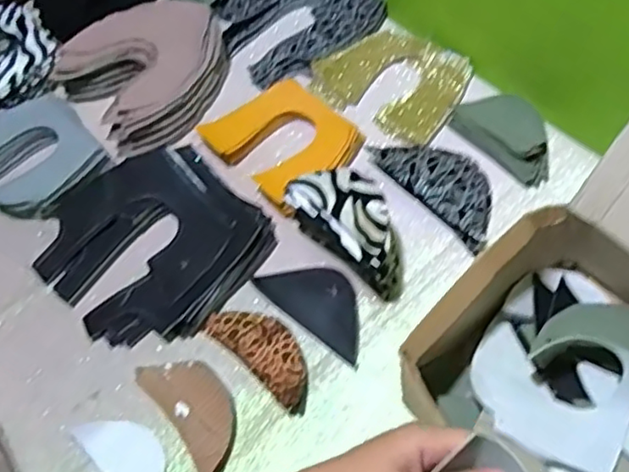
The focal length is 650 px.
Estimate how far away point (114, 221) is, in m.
0.630
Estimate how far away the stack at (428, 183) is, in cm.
66.4
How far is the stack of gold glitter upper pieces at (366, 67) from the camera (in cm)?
75.7
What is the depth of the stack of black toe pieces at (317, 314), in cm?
61.2
